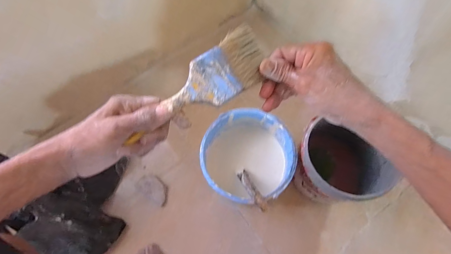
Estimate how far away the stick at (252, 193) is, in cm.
45.8
